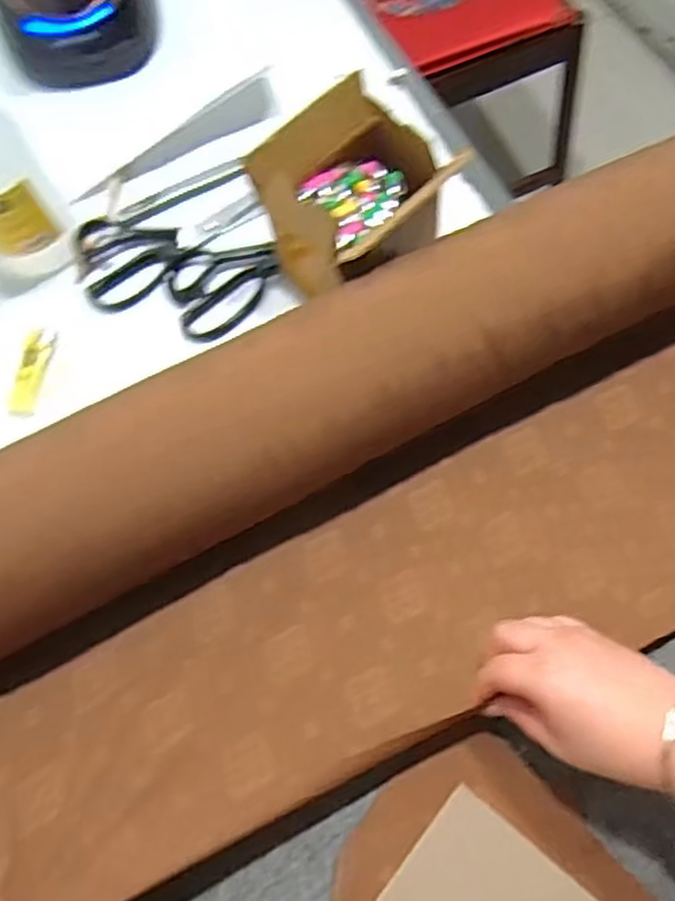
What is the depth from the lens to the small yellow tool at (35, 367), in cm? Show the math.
Opposite edges: (45, 328), (16, 416)
Real size parallel to the image plane ≈ 7.8 cm
Size in the image = √((45 − 16)² + (416 − 328)²) = 93 px
Focal length ≈ 730 px
Distance = focal length × real size / size in the image = 730 × 7.8 / 93 = 61.2 cm
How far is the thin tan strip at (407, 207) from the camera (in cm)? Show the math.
Opposite edges: (339, 265), (471, 152)
Real size parallel to the image plane ≈ 13.4 cm
Size in the image = √((471 − 339)² + (265 − 152)²) = 174 px
Distance = focal length × real size / size in the image = 730 × 13.4 / 174 = 56.2 cm
